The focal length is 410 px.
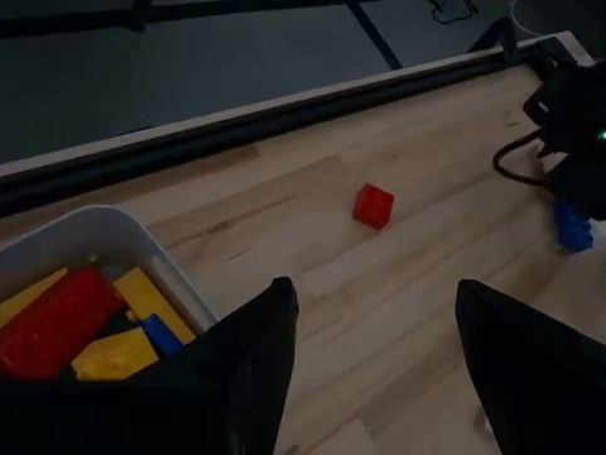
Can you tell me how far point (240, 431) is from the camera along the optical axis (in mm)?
65

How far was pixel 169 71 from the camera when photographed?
142.8cm

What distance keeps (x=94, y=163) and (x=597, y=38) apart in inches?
126.09

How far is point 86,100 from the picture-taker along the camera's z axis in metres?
1.29

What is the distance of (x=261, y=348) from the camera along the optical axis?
73mm

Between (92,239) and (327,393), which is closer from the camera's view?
(92,239)

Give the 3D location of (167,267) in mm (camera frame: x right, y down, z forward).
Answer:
(-80, 24, 252)

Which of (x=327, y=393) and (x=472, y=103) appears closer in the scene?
(x=327, y=393)

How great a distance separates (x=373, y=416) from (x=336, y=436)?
0.03 metres

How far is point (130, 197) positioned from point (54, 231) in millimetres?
100

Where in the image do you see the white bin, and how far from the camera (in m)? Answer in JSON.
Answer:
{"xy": [129, 228], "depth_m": 0.254}

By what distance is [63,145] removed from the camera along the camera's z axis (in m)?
1.21

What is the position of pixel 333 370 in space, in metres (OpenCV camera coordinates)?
(0.025, 0.114, 0.324)

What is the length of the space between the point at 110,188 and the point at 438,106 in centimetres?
37.8

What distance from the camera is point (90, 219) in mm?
248

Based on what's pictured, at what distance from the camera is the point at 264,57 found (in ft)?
5.19

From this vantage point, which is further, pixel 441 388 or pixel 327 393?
pixel 441 388

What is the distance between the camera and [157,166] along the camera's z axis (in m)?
0.35
